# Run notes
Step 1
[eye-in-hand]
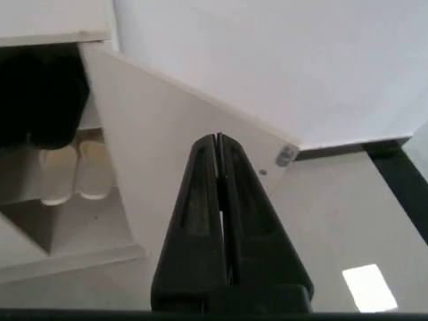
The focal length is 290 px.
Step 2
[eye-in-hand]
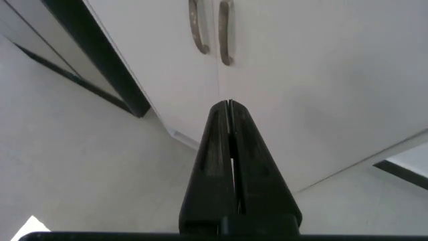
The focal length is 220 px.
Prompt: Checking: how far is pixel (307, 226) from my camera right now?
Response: 75 cm.

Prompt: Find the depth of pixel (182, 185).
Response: 87 cm.

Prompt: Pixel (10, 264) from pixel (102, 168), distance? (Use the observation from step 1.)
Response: 43 cm.

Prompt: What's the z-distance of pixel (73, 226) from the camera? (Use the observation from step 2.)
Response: 87 cm.

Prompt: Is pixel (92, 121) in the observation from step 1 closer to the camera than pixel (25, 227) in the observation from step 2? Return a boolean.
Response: True

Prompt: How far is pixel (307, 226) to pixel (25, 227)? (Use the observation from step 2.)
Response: 112 cm.

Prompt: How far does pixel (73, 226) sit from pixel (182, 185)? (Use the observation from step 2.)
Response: 47 cm.

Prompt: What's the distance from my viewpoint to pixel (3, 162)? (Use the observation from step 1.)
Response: 72 cm.

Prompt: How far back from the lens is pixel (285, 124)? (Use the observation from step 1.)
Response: 87 cm.

